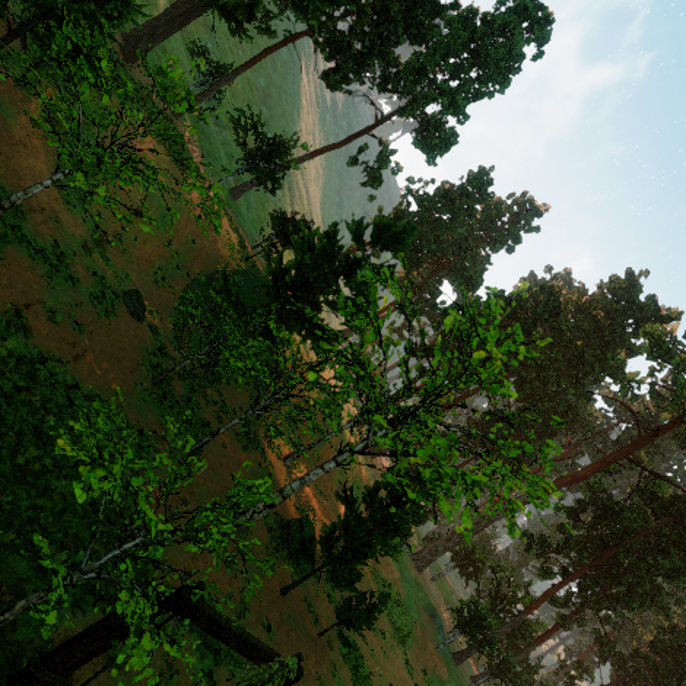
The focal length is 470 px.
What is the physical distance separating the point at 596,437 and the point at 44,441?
66.4 m

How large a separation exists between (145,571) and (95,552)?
4.91 ft

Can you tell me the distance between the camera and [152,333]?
2311 centimetres

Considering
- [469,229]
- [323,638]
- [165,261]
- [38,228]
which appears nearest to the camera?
[38,228]

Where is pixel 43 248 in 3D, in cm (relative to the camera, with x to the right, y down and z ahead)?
(-1058, -328, 1738)

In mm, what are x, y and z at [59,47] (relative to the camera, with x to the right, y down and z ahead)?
(-6927, -7221, 12260)

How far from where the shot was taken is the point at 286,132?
217 feet

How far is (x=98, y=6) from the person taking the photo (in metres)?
17.6

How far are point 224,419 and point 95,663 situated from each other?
618 inches

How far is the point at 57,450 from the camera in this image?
21.9 ft

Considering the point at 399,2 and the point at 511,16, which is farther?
the point at 511,16

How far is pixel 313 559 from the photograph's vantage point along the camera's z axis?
64.8 feet

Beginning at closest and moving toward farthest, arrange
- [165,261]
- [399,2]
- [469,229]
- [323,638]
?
[323,638] < [165,261] < [399,2] < [469,229]

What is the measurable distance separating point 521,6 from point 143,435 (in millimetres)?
41586

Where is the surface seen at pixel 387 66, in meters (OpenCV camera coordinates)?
(3.41, -20.31, 35.37)

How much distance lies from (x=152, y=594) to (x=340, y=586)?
14.1 metres

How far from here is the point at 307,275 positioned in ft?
85.2

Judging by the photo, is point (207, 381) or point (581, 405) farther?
point (581, 405)

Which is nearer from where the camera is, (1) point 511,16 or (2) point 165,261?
(2) point 165,261

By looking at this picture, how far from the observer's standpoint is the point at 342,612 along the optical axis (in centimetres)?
2025

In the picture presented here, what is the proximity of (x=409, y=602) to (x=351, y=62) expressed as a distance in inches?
1623

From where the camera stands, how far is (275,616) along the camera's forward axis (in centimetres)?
1852

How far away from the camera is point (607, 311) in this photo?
50.5 metres
